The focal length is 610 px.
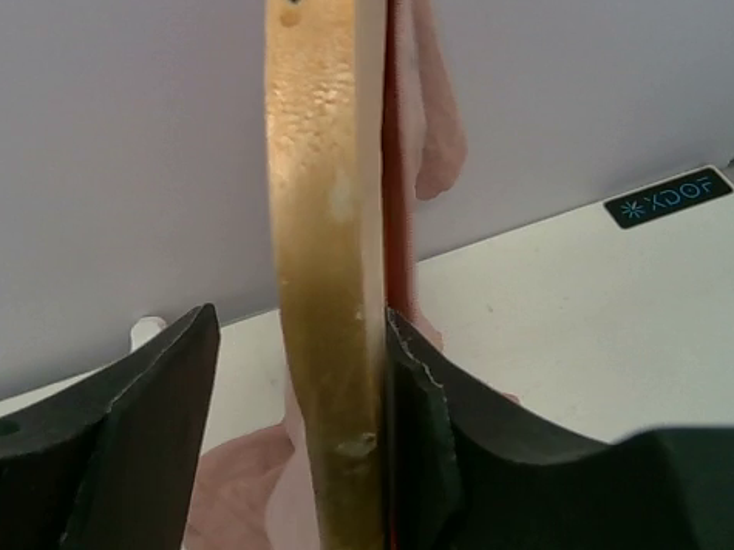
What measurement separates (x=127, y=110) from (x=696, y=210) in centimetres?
48.5

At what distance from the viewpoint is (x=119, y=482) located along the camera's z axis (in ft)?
0.267

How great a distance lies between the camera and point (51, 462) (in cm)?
6.1

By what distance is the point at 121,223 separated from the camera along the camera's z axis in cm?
43.0

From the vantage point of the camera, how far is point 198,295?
1.699 ft

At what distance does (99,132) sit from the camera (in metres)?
0.367

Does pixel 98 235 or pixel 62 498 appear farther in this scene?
pixel 98 235

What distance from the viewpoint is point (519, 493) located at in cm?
4.8

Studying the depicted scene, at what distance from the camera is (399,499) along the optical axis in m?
0.114

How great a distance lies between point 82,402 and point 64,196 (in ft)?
1.177

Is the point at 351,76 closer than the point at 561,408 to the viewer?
Yes

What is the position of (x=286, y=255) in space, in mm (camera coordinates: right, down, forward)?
(-13, -3, 94)

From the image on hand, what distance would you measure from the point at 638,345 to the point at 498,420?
45.4 cm

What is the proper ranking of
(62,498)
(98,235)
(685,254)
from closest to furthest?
(62,498)
(98,235)
(685,254)

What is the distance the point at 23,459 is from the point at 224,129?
36.4 centimetres

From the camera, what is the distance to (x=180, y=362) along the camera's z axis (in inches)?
4.45

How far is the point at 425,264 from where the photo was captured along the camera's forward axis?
556mm

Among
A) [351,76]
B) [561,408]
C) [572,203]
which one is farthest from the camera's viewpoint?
[572,203]

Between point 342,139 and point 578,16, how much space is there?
385 mm

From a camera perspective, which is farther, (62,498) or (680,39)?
(680,39)

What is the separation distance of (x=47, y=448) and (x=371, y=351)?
2.12 inches

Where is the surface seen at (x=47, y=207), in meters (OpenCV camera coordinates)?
(-0.220, -0.046, 0.398)

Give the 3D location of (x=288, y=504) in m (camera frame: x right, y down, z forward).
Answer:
(-0.057, 0.165, 0.438)
